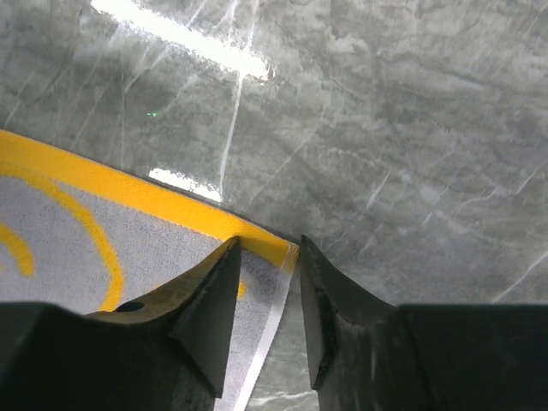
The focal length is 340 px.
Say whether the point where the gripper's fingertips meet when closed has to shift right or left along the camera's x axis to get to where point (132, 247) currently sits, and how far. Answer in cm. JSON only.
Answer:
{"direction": "left", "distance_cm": 6.6}

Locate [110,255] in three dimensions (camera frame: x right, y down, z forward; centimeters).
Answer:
(-8.3, 2.5, 16.3)

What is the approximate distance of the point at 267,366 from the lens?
175mm

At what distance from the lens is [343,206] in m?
0.143

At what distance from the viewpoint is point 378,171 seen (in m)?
0.137

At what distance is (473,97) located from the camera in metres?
0.125

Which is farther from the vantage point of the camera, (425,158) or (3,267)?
(3,267)

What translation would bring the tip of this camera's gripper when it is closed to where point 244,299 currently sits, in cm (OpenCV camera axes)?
(-1.2, 2.8, 1.4)

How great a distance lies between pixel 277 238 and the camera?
151 mm

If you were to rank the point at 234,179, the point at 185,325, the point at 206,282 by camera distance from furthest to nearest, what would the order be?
1. the point at 234,179
2. the point at 206,282
3. the point at 185,325

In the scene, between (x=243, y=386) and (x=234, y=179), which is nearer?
(x=234, y=179)

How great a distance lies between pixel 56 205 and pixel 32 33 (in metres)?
0.073

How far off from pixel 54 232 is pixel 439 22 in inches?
7.46

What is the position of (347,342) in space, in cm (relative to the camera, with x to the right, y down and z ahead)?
(0.9, 1.9, 4.5)

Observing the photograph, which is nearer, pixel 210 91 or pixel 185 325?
pixel 185 325

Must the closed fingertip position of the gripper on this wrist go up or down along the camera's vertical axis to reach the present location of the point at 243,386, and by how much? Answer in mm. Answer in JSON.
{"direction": "down", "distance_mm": 80}

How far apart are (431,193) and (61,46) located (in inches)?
6.37

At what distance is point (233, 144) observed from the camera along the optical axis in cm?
14.0

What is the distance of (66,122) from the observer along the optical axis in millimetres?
144

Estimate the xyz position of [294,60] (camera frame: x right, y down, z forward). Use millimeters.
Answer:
(5, -54, 127)

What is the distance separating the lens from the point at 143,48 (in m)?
0.131

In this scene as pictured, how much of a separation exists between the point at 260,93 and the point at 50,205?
11.4 centimetres

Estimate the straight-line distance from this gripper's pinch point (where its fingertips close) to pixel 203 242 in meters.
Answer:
0.031

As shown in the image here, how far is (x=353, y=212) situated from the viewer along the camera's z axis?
0.144 metres

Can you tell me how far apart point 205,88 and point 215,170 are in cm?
3.4

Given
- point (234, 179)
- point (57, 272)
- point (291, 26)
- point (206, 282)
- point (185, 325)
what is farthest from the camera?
point (57, 272)
